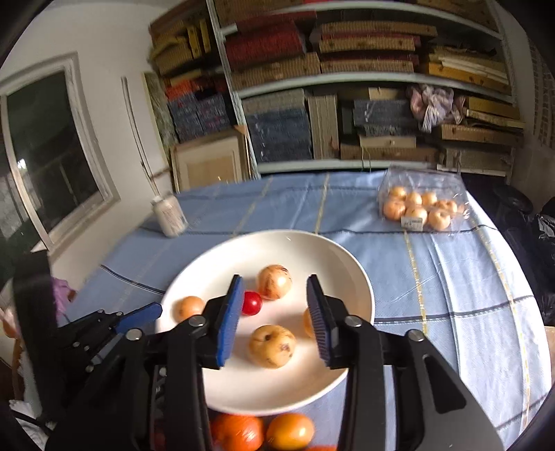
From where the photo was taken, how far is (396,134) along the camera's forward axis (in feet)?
3.190

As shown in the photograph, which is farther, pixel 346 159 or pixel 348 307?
pixel 346 159

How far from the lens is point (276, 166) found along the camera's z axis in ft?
4.432

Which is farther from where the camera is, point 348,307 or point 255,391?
point 348,307

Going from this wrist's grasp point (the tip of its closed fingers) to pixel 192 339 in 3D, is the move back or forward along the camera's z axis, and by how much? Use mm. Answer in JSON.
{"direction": "back", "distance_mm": 65}

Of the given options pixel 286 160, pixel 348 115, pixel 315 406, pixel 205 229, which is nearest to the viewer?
pixel 315 406

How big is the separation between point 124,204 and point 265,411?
1475 mm

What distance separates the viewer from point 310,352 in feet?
0.625

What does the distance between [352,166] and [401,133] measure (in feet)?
1.207

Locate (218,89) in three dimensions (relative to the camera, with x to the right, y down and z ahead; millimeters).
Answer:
(-417, -1032, 1300)

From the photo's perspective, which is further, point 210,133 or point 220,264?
point 210,133

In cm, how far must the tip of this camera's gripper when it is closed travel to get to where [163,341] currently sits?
7.8

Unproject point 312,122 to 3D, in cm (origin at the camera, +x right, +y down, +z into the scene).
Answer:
(22.6, -62.7, 114.2)

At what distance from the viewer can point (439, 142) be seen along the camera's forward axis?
33.93 inches

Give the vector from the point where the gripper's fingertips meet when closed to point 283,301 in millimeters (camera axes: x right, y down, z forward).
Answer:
(10, 54, 125)

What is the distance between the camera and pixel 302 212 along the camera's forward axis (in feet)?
1.391

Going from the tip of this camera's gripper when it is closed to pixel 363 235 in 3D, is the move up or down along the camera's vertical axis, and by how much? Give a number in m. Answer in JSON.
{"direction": "up", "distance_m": 0.024}

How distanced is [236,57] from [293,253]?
1178 millimetres

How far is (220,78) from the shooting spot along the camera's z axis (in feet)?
4.260

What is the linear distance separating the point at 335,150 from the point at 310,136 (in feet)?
0.570

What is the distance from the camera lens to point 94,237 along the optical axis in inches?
37.44

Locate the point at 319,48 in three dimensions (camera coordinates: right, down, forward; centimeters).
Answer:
(24.3, -96.5, 81.7)

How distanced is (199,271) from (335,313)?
257 mm

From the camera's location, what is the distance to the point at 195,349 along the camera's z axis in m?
0.060

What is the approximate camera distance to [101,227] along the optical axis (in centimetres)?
100.4

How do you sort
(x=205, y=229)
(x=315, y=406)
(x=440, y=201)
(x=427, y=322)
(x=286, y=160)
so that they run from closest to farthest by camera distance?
1. (x=315, y=406)
2. (x=427, y=322)
3. (x=440, y=201)
4. (x=205, y=229)
5. (x=286, y=160)

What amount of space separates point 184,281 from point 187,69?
1.700 metres
